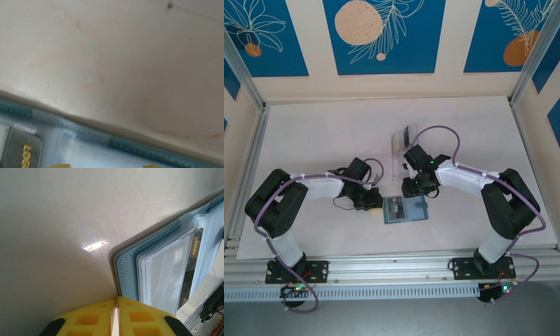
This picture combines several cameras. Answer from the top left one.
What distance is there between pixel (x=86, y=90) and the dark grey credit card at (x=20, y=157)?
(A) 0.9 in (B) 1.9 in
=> (B)
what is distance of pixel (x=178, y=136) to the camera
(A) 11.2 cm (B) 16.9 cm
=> (A)
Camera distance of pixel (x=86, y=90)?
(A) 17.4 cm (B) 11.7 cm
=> (B)
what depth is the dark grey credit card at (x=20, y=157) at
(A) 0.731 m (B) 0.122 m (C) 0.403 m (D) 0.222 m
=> (B)
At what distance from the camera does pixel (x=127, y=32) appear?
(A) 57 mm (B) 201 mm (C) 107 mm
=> (C)
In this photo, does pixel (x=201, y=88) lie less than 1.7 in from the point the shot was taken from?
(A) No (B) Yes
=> (A)
